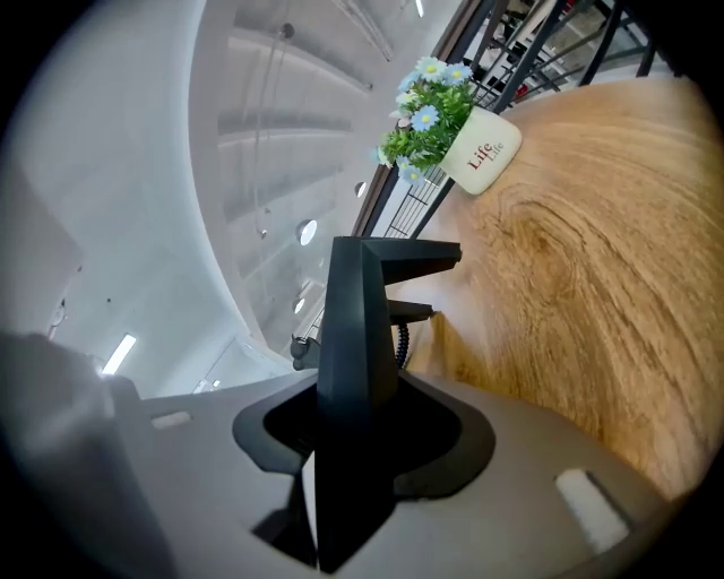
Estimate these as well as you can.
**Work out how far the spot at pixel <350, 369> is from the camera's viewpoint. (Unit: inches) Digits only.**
3.4

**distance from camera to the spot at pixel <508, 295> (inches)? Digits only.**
4.1

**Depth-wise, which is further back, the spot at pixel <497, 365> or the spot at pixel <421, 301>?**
spot at pixel <421, 301>

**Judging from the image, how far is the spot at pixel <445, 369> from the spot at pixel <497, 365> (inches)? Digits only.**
2.1

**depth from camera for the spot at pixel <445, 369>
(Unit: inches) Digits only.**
5.2

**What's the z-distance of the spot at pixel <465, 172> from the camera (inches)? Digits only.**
7.5

